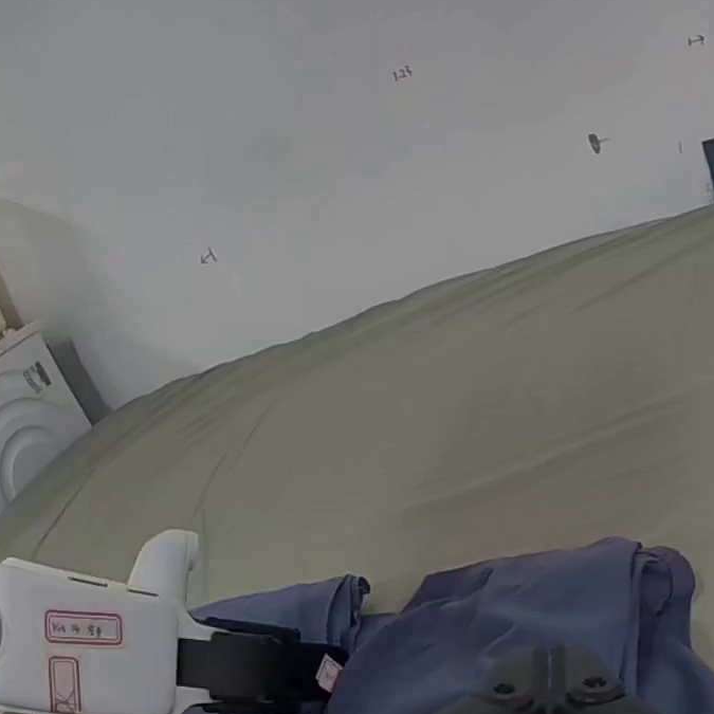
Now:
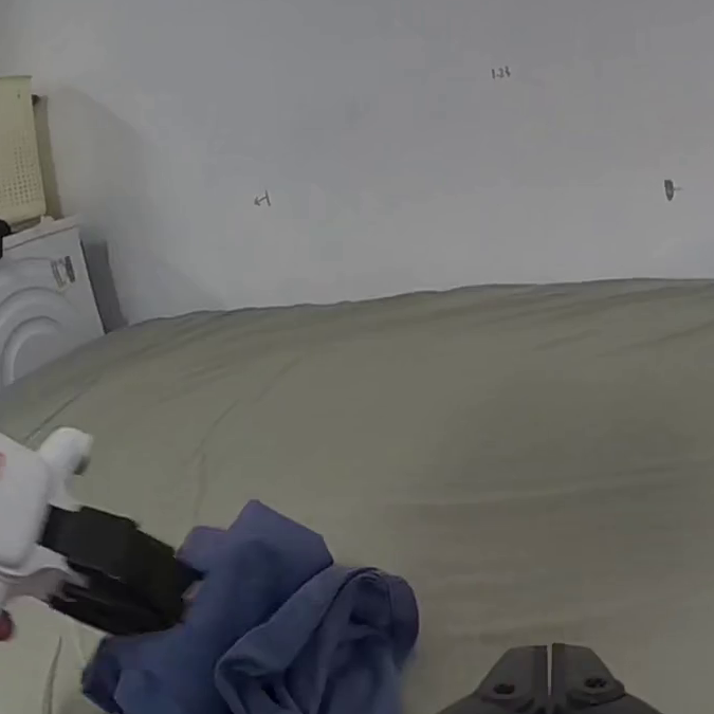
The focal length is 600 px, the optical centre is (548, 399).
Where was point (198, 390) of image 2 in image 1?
[187, 455]
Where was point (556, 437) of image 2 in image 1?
[528, 409]
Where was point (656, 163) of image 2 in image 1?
[575, 121]
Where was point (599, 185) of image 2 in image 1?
[525, 156]
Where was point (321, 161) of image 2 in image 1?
[252, 204]
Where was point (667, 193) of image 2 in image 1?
[593, 147]
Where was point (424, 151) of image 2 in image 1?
[349, 168]
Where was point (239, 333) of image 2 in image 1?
[216, 390]
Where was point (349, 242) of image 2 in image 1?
[300, 275]
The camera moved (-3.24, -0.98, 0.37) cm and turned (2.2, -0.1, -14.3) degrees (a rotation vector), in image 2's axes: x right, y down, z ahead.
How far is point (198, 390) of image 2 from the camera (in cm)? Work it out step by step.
In image 1: (187, 455)
Lens distortion: too large to triangulate
Depth ≈ 82.7 cm
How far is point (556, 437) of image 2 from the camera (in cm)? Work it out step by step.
In image 1: (528, 409)
Lens distortion: small
With the camera's turn undone = (528, 409) rotated by (-2.2, 0.1, 14.3) degrees = (524, 427)
Shift in x = 524 - 556 = -32 px
Pixels from centre = 524 - 548 = -24 px
Depth = (focal length × move right - pixels from centre × move ahead) / shift = (600 × (-3.24) - (-24) × 0.37) / (-32) = (-1944 - (-8.88)) / (-32) = -1935.12 / (-32) = 60.5 cm
